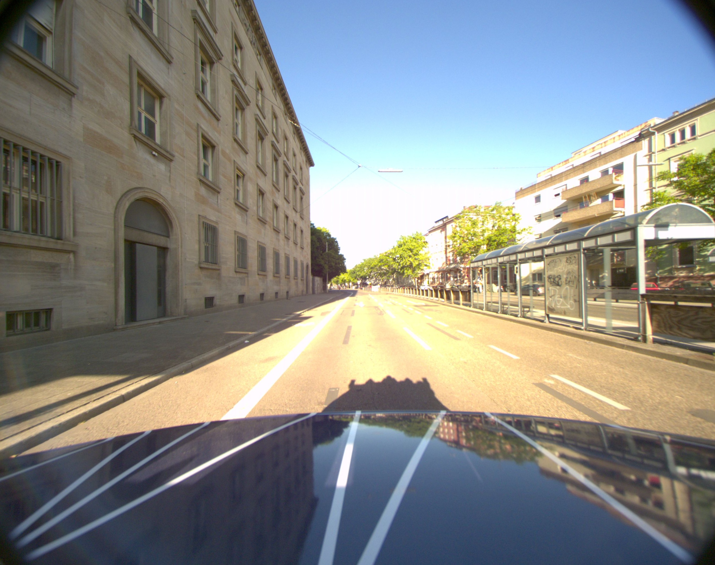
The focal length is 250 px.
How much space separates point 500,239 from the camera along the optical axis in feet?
141

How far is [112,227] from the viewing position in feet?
24.6

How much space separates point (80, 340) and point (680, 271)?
39467 mm

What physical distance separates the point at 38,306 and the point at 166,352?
9.73 feet

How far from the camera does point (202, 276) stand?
38.9ft

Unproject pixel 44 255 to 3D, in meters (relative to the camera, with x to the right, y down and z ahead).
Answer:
(-7.35, -0.71, 5.86)

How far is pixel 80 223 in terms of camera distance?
6.69m

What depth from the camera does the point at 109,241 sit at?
293 inches

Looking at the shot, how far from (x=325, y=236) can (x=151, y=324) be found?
4850cm

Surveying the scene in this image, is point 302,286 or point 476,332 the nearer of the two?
point 476,332

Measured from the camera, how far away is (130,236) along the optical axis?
27.6 ft

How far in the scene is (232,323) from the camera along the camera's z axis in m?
10.6

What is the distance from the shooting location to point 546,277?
26.7 ft

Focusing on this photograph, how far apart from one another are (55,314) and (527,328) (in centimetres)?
1327

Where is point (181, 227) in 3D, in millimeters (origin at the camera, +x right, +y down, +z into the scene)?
(-7405, -2398, 10449)

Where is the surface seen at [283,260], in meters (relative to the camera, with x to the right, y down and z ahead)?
(-7.30, -2.44, 24.14)

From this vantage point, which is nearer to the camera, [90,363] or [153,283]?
[90,363]

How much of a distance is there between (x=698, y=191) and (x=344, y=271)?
56.0m

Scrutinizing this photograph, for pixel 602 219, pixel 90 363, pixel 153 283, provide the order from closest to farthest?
pixel 90 363 → pixel 153 283 → pixel 602 219

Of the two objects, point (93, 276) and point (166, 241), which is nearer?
point (93, 276)

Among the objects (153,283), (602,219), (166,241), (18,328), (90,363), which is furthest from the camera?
(602,219)

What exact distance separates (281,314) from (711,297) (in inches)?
865

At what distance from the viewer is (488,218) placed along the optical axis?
121ft
